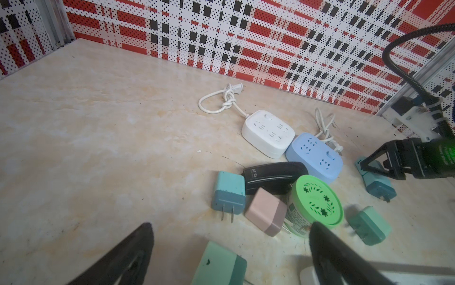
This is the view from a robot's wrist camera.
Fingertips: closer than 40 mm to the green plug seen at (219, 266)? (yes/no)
No
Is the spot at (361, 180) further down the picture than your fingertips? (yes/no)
No
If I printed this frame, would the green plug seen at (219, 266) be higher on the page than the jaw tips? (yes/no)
No
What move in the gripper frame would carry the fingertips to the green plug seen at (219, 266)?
Left by 11 mm, then down by 81 mm, then forward by 25 mm
